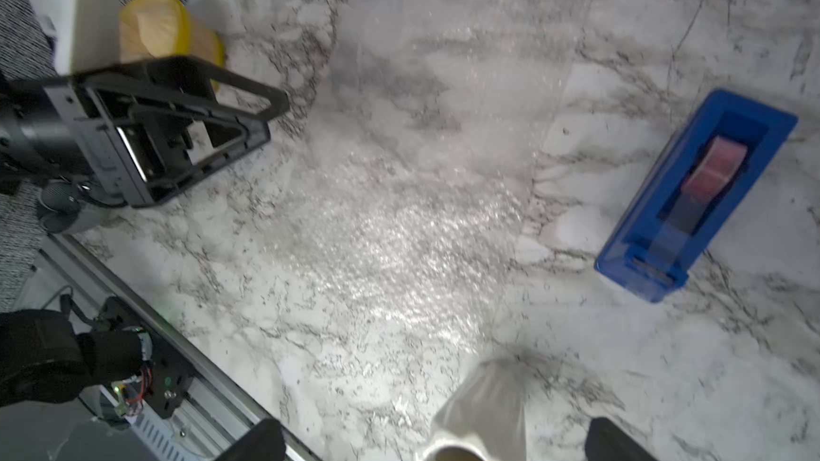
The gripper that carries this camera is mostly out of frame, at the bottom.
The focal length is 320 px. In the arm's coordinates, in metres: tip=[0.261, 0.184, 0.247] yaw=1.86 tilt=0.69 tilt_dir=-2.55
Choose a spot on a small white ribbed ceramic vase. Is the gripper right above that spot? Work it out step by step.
Small white ribbed ceramic vase: pixel (474, 445)
Spot straight below the gripper: (496, 362)
Offset right in the picture ≈ 0.000 m
Offset up in the picture ≈ -0.024 m
Picture right, in the arm's axes = (cos(yaw), sin(yaw)) = (cos(1.86), sin(1.86)) = (-0.285, 0.958)
Picture up, in the arm's axes = (-sin(yaw), cos(yaw)) = (-0.958, -0.285)
Move = offset right * picture right + offset up * picture up = 0.000 * (-0.285, 0.958) + (-0.024) * (-0.958, -0.285) = (0.023, 0.007) m
Goal = tip + move = (0.261, 0.184) + (0.023, 0.007) = (0.284, 0.191) m
Length of the move = sqrt(0.023^2 + 0.007^2) = 0.024 m
Lined up (within 0.02 m)? 0.024 >= 0.02, so no
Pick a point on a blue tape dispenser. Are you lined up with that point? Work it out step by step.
Blue tape dispenser: pixel (714, 159)
Spot straight below the gripper: (496, 362)
Offset right in the picture ≈ 0.167 m
Offset up in the picture ≈ 0.144 m
Picture right, in the arm's axes = (cos(yaw), sin(yaw)) = (cos(1.86), sin(1.86)) = (-0.285, 0.958)
Picture up, in the arm's axes = (-sin(yaw), cos(yaw)) = (-0.958, -0.285)
Move = offset right * picture right + offset up * picture up = 0.167 * (-0.285, 0.958) + 0.144 * (-0.958, -0.285) = (-0.186, 0.119) m
Goal = tip + move = (0.261, 0.184) + (-0.186, 0.119) = (0.075, 0.303) m
Length of the move = sqrt((-0.186)^2 + 0.119^2) = 0.221 m
Lined up (within 0.02 m)? 0.221 >= 0.02, so no
